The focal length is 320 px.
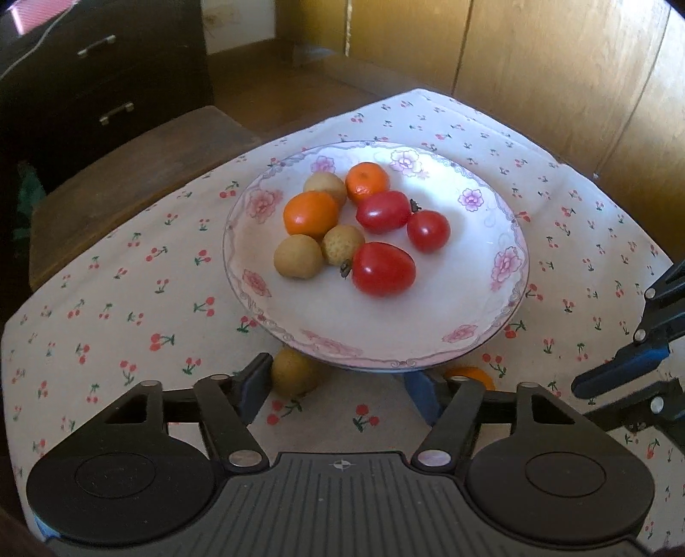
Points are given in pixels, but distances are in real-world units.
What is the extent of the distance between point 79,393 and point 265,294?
0.143m

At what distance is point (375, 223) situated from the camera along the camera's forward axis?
198 millimetres

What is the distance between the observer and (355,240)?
182mm

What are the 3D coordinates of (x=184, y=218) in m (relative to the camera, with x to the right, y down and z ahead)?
(-0.126, -0.057, 0.230)

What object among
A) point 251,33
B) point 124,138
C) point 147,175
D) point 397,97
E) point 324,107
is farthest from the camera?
point 251,33

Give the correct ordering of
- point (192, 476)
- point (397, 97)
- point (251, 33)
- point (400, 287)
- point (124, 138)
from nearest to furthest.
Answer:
1. point (192, 476)
2. point (400, 287)
3. point (397, 97)
4. point (124, 138)
5. point (251, 33)

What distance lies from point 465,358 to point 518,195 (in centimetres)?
17.6

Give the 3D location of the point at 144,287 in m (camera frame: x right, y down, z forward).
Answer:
(-0.138, -0.001, 0.194)

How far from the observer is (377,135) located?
29.8cm

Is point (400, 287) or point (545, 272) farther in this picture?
point (545, 272)

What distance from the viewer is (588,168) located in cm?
53.1

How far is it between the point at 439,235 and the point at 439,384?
109 millimetres

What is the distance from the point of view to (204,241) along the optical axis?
21.8 cm

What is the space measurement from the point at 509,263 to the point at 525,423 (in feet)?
0.430

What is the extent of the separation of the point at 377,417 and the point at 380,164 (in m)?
0.182

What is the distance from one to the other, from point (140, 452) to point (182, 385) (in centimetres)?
11.2

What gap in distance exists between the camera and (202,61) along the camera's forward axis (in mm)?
622

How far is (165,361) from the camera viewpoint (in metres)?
0.164

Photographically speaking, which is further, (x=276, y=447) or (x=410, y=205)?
(x=410, y=205)

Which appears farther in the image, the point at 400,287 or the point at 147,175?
the point at 147,175

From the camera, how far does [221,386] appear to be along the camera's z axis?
3.87 inches

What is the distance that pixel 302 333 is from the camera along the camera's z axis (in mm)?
153

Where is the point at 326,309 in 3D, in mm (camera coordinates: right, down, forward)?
(-8, 11, 177)
